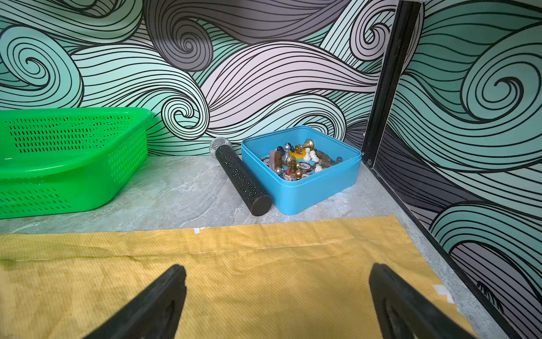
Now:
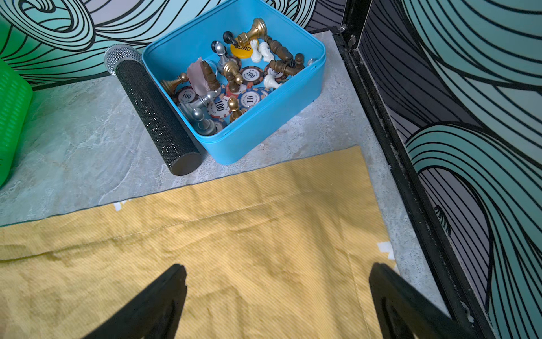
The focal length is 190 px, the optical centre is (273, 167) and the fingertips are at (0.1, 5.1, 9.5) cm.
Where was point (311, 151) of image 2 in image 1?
[356, 214]
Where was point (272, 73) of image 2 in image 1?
[320, 166]
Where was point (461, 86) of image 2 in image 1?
[457, 177]
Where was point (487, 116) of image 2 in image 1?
[483, 193]
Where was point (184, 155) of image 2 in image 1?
[264, 196]
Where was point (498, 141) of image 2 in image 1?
[500, 207]
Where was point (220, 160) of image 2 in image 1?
[284, 209]
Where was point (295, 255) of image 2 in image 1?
[358, 288]
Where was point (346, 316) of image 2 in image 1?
out of view
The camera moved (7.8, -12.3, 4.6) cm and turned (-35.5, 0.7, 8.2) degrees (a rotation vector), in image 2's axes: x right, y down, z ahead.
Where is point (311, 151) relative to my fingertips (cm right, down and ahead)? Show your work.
Match in image 1: (356, 214)
Lens distortion: small, but non-square pixels can throw off triangulation
Depth ≈ 24.6 cm
Right of the camera = (x − centre x) × depth / focal length = (311 − 273) × 24.6 / 190 = 4.9 cm
Down from the camera = (y − centre y) × depth / focal length = (151 − 167) × 24.6 / 190 = -2.1 cm
From the fingertips = (right, down, depth) − fingertips = (4.9, -2.1, 24.6) − (0.1, 5.1, 9.5) = (4.8, -7.2, 15.1) cm
Between the fingers? no
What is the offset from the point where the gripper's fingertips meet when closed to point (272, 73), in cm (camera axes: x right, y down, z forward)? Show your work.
Match in image 1: (320, 166)
Lens distortion: small, but non-square pixels can throw off triangulation
Depth ≈ 28.9 cm
Right of the camera ≈ -0.1 cm
Down from the camera ≈ -13.4 cm
From the fingertips = (right, down, depth) − fingertips = (-0.1, -13.4, 28.9) − (0.1, 5.1, 9.5) = (-0.2, -18.5, 19.4) cm
Between the fingers? no
